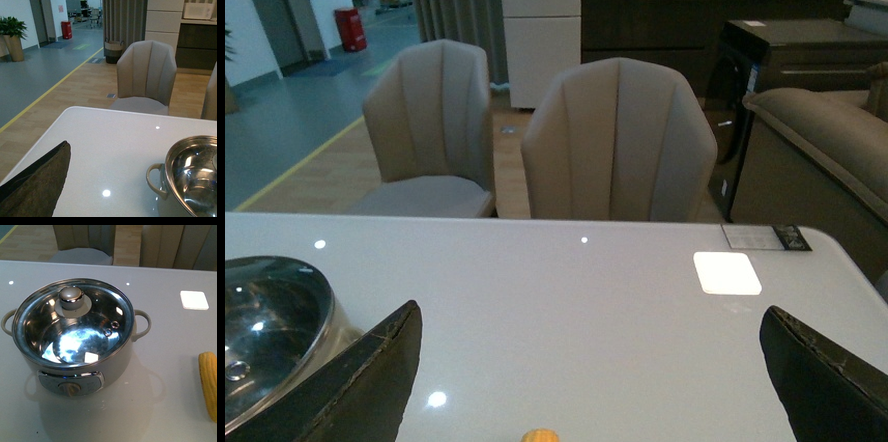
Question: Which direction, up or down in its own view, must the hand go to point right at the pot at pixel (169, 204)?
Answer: down

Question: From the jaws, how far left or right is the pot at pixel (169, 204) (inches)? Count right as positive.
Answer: +2.7

